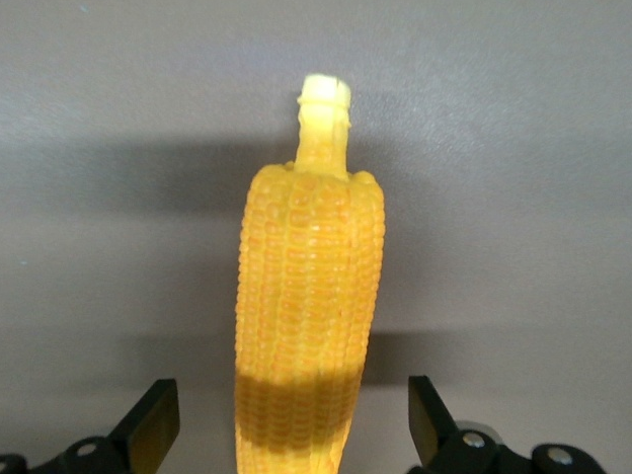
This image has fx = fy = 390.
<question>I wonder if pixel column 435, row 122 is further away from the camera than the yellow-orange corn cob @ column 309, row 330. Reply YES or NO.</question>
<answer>YES.</answer>
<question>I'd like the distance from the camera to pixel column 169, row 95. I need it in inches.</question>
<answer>I'd estimate 5.8 in.</answer>
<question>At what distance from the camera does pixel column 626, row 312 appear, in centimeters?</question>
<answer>It's about 16.0 cm away.</answer>
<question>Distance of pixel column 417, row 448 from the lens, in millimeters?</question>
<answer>Depth: 133 mm.</answer>
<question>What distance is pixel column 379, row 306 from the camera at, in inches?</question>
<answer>It's about 6.4 in away.</answer>
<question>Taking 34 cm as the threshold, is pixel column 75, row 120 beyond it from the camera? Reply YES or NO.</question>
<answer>NO.</answer>
